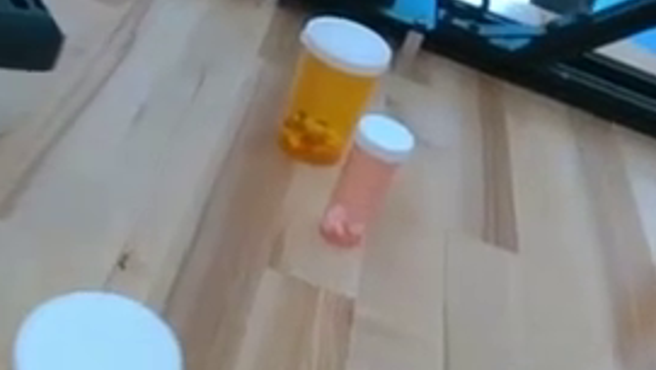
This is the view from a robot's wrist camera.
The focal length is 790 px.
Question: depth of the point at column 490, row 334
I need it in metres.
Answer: 0.372 metres or so.

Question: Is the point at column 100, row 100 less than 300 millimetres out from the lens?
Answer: no

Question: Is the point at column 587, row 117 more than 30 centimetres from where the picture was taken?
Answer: yes

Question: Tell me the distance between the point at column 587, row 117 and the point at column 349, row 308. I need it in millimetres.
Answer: Somewhere around 335 millimetres.

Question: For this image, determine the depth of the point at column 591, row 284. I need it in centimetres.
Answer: The depth is 43.6 centimetres.

